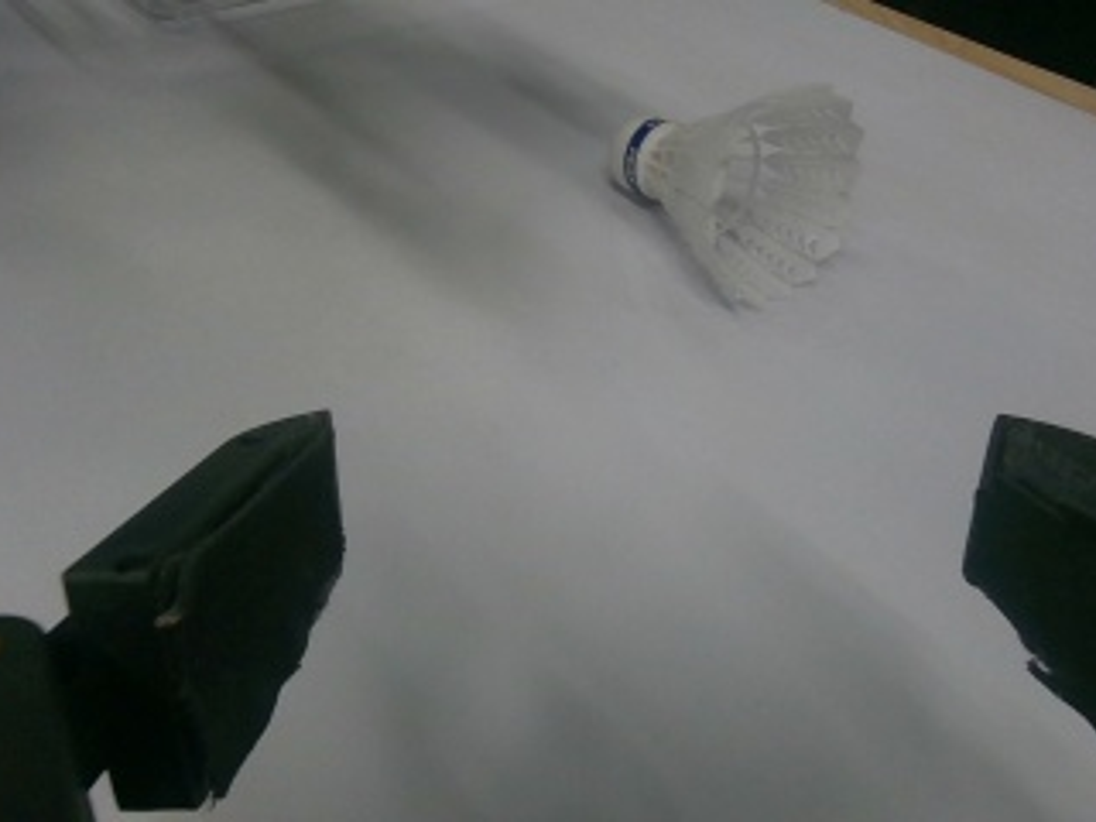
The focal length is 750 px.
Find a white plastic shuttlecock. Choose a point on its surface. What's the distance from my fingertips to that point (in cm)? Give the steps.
Where the fingertips would meet: at (636, 453), depth ≈ 11.2 cm
White plastic shuttlecock: at (748, 172), depth ≈ 21.8 cm
Ahead = object depth - fingertip depth = 21.8 - 11.2 = 10.6 cm
Right of the fingertips ≈ 4.1 cm
Down from the fingertips ≈ -7.6 cm
Straight-line distance = √(ahead² + right² + down²) = √(10.6² + 4.1² + (-7.6)²) = 13.7 cm
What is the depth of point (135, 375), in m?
0.19
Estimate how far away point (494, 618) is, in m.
0.15
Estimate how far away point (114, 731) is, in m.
0.06
